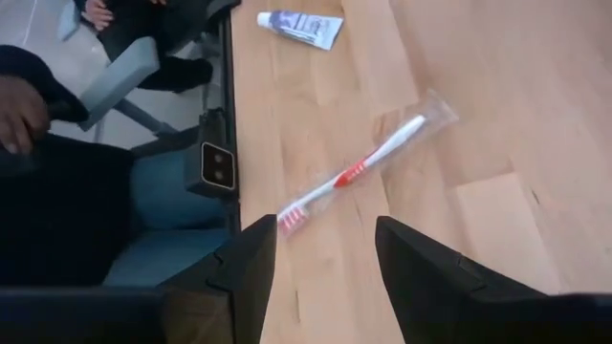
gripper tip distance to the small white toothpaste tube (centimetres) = 28.5
